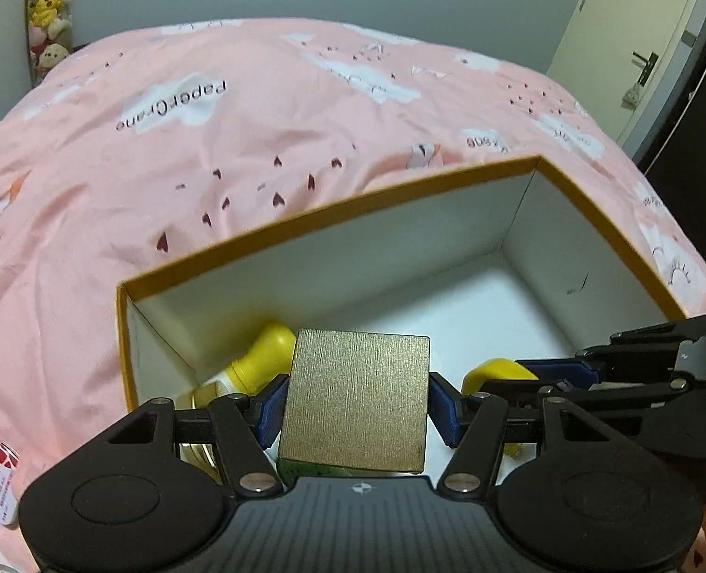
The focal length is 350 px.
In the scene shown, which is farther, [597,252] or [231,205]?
[231,205]

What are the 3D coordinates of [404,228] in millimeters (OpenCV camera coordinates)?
(33, -38, 223)

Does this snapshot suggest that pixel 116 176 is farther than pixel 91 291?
Yes

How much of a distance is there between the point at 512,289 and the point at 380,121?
31.8 cm

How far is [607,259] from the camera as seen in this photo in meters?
0.201

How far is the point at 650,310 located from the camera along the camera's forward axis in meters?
0.173

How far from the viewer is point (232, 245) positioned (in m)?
0.169

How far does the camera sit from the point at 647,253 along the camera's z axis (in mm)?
269

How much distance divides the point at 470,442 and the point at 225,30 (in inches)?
27.51

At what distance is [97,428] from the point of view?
164 mm

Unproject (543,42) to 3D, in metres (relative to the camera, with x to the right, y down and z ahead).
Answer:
(1.295, -1.715, 1.694)

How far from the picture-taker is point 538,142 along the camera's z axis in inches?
24.39

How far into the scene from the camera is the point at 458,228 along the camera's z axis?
255mm

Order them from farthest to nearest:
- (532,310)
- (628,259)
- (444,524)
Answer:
1. (532,310)
2. (628,259)
3. (444,524)

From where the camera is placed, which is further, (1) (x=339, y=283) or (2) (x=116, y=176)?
(2) (x=116, y=176)

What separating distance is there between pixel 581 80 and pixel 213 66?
2.349 m

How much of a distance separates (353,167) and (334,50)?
0.528 meters

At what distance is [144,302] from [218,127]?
311 millimetres

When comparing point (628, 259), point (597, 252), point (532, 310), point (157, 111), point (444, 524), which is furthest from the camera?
point (157, 111)

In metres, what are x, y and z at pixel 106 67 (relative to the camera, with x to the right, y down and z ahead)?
(-0.480, -0.431, 0.444)

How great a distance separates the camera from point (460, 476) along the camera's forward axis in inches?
2.41

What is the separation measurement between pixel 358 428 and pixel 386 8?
6.884 ft

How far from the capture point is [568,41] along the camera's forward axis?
160.7 cm
